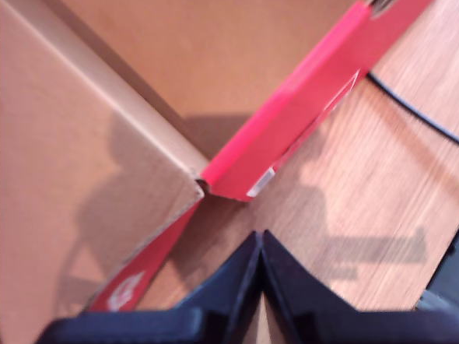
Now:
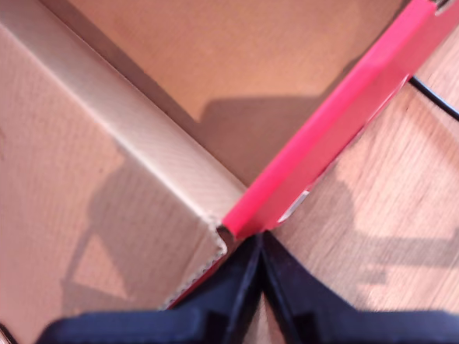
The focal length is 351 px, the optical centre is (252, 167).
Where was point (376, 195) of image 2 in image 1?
[332, 171]
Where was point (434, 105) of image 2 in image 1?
[383, 94]
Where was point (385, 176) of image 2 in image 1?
[341, 154]
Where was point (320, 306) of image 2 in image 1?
on the gripper
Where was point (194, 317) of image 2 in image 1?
on the gripper
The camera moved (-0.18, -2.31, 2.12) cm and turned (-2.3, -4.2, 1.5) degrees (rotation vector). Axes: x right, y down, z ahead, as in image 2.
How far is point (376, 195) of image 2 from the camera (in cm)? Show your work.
In image 1: (332, 171)
Lens distortion: small
Corrected for the turn = (332, 171) rotated by (2.3, 4.2, -1.5) degrees = (360, 154)
Disparity in y = 154 - 195 = -41 px
Pixels from centre = 154 - 167 = -13 px
Depth = (focal length · move down - pixels from centre · move ahead) / disparity = (351 · (-2.31) - (-13) · 2.12) / (-41) = (-810.81 - (-27.56)) / (-41) = -783.25 / (-41) = 19.1 cm
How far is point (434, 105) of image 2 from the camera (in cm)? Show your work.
In image 1: (383, 94)
Lens distortion: small
Corrected for the turn = (383, 94) rotated by (2.3, 4.2, -1.5) degrees = (412, 73)
Disparity in y = 73 - 105 = -32 px
Pixels from centre = 73 - 167 = -94 px
Depth = (focal length · move down - pixels from centre · move ahead) / disparity = (351 · (-2.31) - (-94) · 2.12) / (-32) = (-810.81 - (-199.28)) / (-32) = -611.53 / (-32) = 19.1 cm
